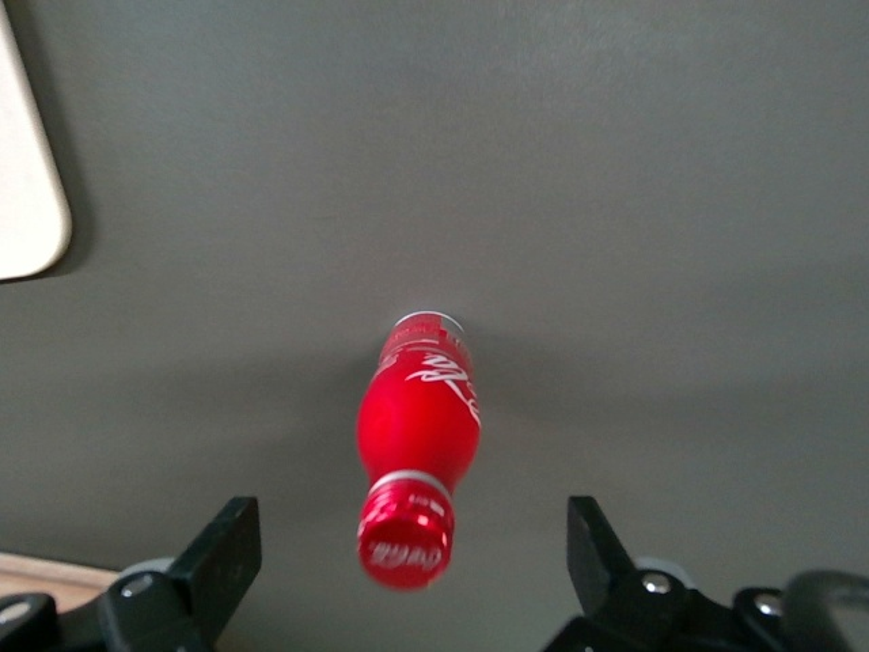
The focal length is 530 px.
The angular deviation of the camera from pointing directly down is 14 degrees.
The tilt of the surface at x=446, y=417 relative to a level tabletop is 71 degrees.
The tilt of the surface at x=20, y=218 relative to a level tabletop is 3 degrees.
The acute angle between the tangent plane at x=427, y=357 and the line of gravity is 2 degrees.
